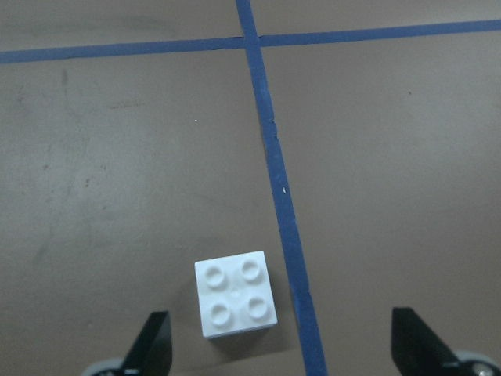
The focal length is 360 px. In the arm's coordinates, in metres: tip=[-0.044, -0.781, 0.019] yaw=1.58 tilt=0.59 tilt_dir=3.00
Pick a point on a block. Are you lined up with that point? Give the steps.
Block: at (236, 298)
Spot straight below the gripper: (278, 319)
Offset right in the image: about -0.019 m
Offset up in the image: about 0.008 m
Image right, in the arm's axes = (cos(yaw), sin(yaw)) = (cos(1.58), sin(1.58)) = (-0.009, 1.000)
Image up, in the arm's axes = (-sin(yaw), cos(yaw)) = (-1.000, -0.009)
Move = offset right * image right + offset up * image up = -0.019 * (-0.009, 1.000) + 0.008 * (-1.000, -0.009) = (-0.008, -0.019) m
Goal = tip + move = (-0.044, -0.781) + (-0.008, -0.019) = (-0.052, -0.800) m
Distance to move = sqrt((-0.008)^2 + (-0.019)^2) = 0.021 m
Lined up (within 0.02 m)? 0.021 >= 0.02, so no
